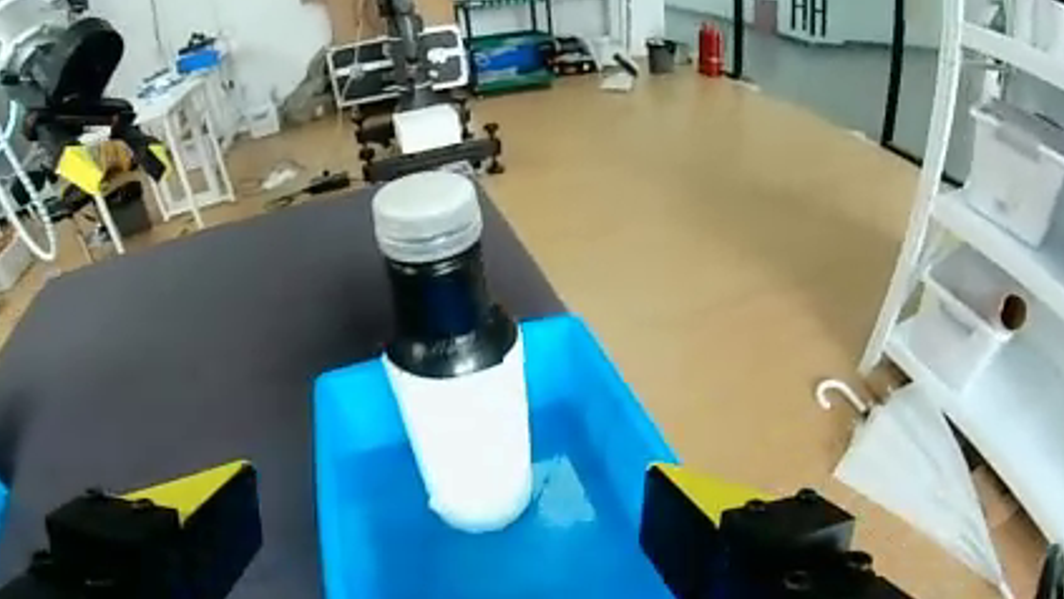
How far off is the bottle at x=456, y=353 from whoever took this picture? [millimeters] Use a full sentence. The range from the camera to the bottle at x=456, y=353 is 224 mm.
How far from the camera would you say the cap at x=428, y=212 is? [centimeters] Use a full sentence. The camera sees the cap at x=428, y=212 at a depth of 19.6 cm.
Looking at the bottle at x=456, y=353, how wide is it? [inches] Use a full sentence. For the bottle at x=456, y=353, the width is 2.3 in.
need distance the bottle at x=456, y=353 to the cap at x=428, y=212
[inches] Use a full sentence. As the crow flies, the bottle at x=456, y=353 to the cap at x=428, y=212 is 2.5 in.
